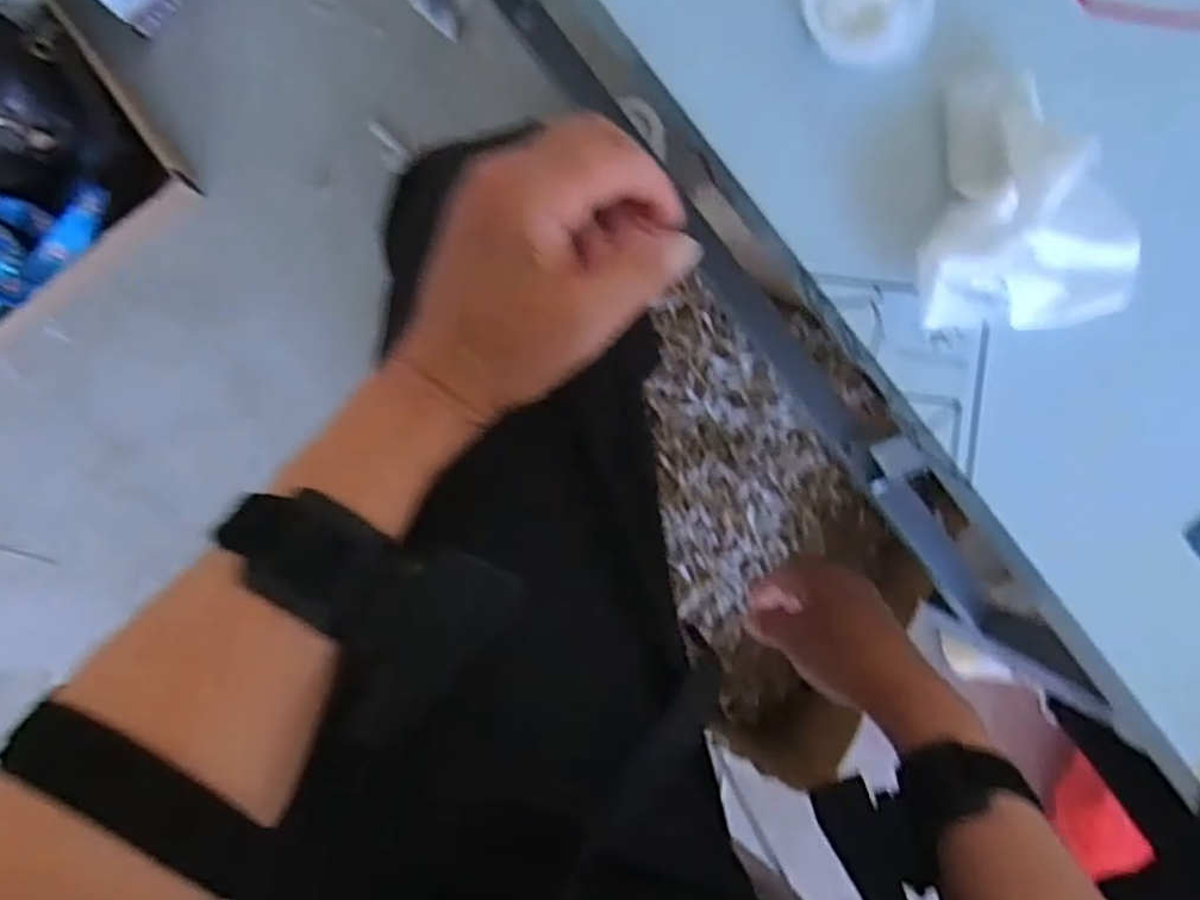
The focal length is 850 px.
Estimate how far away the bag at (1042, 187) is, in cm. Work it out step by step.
Edge pixels: (1026, 76), (1026, 330)
True size ≈ 11.1 cm
Apparent size = 330 - 76 = 254 px
Depth = focal length * true size / apparent size = 850 * 11.1 / 254 = 37.1 cm
